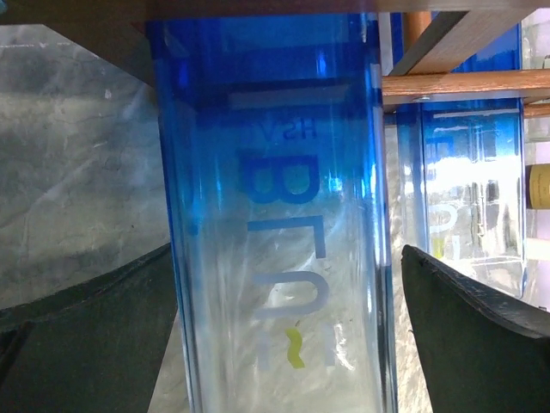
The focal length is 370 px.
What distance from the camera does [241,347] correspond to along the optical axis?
10.2 centimetres

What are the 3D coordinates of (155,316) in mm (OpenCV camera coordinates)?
(-38, 35, 123)

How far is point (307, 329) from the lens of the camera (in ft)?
0.334

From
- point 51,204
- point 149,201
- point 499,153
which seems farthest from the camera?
point 499,153

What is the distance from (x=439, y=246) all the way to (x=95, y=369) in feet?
0.637

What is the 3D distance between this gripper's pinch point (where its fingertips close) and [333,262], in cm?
5.0

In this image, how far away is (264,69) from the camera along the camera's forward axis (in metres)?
0.094

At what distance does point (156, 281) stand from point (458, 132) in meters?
0.181

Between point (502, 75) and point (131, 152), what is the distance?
163mm

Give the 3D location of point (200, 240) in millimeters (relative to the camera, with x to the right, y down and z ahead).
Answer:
(-19, 9, 99)

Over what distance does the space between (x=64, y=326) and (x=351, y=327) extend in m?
0.069

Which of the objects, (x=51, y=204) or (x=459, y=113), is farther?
(x=459, y=113)

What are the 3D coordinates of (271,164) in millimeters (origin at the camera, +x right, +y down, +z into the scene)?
(-1, -11, 97)

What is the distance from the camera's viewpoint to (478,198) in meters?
0.211

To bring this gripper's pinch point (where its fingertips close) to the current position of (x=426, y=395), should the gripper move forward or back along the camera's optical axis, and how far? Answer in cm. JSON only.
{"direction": "forward", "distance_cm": 20.4}

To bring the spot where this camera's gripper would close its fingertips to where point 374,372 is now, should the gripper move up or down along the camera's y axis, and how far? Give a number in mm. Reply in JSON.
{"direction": "down", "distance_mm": 29}

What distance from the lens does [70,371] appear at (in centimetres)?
8.1

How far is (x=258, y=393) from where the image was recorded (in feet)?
0.339

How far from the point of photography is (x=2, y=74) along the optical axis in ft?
0.435

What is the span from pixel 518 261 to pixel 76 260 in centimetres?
22.8

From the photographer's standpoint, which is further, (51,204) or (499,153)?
(499,153)

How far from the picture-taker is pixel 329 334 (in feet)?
0.335

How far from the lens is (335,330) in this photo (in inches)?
4.01

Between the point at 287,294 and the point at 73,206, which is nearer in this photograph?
the point at 287,294

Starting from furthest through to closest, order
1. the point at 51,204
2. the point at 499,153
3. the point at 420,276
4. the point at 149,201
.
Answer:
the point at 499,153 > the point at 149,201 > the point at 51,204 > the point at 420,276

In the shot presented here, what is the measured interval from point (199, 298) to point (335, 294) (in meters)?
0.037

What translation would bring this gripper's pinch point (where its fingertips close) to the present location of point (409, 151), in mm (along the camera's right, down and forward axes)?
(74, -52, 71)
